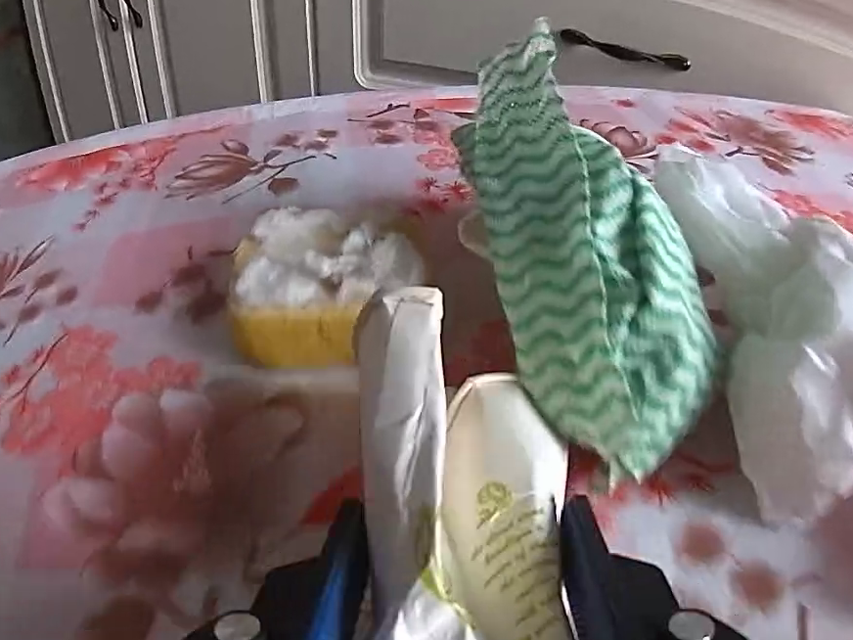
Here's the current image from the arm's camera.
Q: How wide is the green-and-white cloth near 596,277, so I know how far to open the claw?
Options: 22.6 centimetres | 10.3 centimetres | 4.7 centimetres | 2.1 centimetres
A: 4.7 centimetres
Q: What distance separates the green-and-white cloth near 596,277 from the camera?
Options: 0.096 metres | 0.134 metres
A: 0.134 metres
